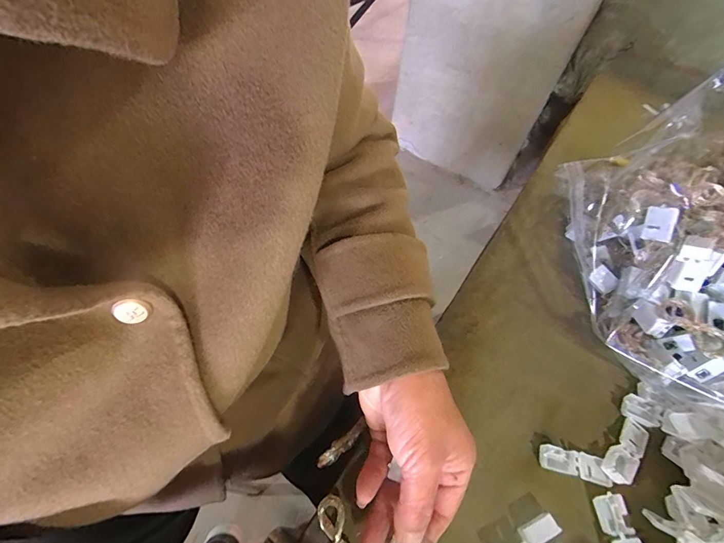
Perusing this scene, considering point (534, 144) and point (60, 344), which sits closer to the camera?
point (60, 344)

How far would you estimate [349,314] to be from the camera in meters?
0.266

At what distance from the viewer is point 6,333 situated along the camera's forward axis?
151mm

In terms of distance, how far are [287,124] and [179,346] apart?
0.397 feet

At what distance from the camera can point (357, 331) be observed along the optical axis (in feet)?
0.856

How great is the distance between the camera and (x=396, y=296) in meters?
0.248

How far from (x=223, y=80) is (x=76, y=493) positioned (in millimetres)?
209

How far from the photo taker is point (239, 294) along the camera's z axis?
0.188 meters

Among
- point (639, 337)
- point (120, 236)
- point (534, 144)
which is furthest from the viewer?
point (534, 144)

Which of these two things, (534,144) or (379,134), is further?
(534,144)

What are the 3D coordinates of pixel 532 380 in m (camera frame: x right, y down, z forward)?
(0.149, 0.095, 0.326)

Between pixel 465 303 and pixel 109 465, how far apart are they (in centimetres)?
29.0

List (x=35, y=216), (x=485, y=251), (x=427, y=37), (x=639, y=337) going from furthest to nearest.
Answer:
(x=427, y=37)
(x=485, y=251)
(x=639, y=337)
(x=35, y=216)

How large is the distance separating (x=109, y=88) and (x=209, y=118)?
3.8 centimetres

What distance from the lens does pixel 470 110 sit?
1.090 meters

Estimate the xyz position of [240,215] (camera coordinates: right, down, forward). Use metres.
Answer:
(-0.059, -0.027, 0.182)

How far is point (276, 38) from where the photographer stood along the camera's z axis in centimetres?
16.0

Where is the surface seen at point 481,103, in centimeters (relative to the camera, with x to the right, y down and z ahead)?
(33.7, -47.2, 105.0)

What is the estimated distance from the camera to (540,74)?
0.912 meters

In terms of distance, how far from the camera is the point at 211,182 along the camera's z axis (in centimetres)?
17.8

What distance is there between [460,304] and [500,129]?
88.5 centimetres

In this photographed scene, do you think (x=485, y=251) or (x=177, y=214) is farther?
(x=485, y=251)

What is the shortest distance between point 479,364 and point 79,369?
285 mm
